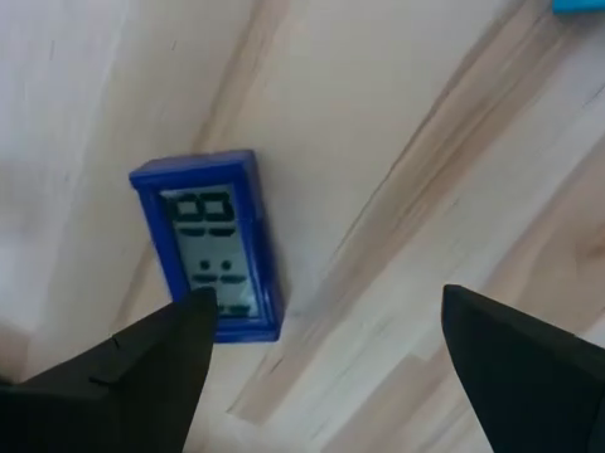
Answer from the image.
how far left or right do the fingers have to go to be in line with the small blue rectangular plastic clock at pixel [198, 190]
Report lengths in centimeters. About 3.7 cm to the left.
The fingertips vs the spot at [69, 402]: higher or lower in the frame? The fingertips are higher in the frame.
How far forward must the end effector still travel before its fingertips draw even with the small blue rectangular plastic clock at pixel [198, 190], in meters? 0.017 m forward.
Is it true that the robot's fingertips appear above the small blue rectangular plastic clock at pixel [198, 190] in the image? No.
